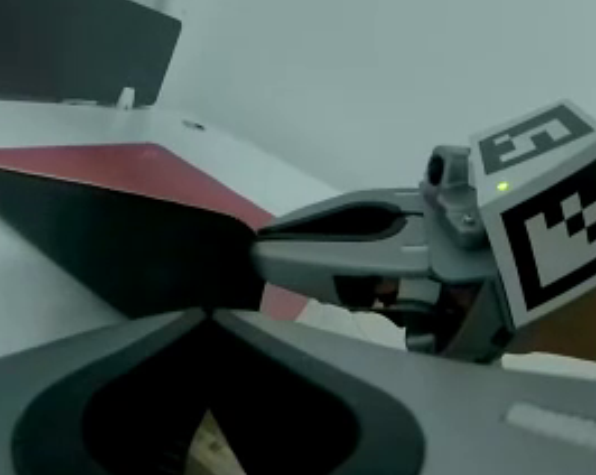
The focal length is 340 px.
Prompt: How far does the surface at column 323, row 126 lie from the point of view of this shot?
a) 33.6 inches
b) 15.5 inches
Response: a)

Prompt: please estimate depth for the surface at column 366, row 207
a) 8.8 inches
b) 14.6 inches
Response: a)

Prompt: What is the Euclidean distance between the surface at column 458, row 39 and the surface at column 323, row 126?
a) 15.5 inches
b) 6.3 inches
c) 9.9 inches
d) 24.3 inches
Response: a)

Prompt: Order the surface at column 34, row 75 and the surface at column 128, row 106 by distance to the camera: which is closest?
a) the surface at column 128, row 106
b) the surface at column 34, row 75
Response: b)

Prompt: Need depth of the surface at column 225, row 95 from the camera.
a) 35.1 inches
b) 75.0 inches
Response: a)

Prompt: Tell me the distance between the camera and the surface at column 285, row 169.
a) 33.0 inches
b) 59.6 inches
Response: a)

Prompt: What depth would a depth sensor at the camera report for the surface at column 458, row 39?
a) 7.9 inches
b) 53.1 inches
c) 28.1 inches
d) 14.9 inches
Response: c)

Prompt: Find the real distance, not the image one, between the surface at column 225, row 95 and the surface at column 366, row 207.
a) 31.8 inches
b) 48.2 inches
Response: a)

